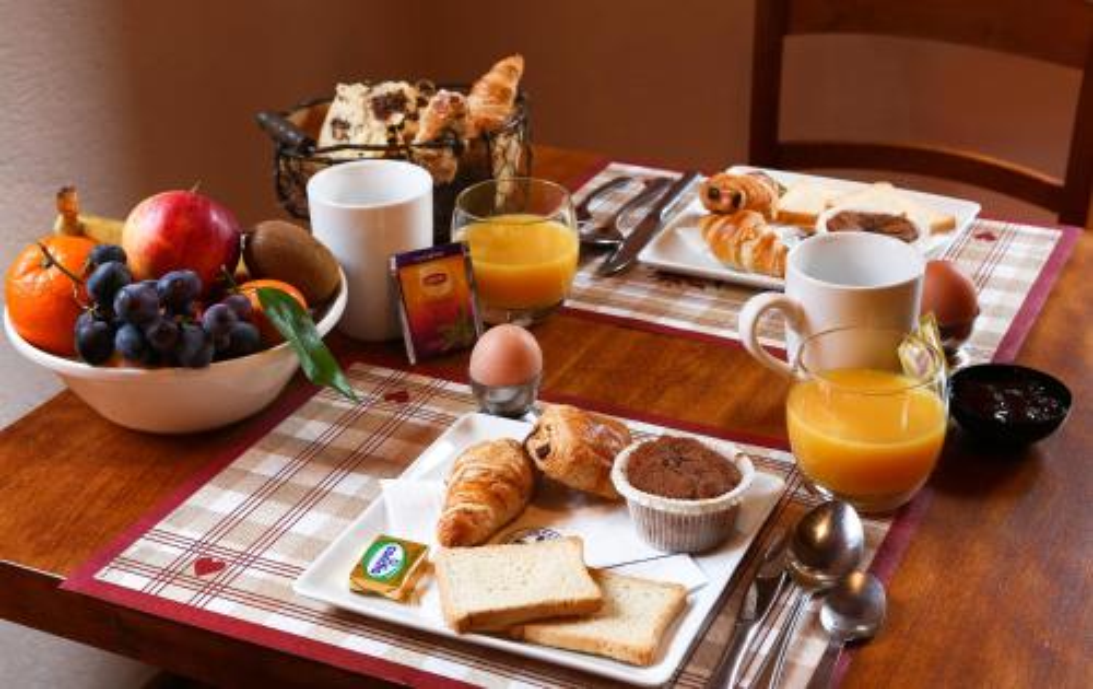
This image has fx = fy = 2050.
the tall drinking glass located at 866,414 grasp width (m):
0.09
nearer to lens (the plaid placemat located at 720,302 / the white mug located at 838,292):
white mug
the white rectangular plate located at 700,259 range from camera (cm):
142
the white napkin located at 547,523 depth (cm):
114
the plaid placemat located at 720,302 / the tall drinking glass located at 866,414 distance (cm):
26
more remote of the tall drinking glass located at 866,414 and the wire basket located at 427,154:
wire basket
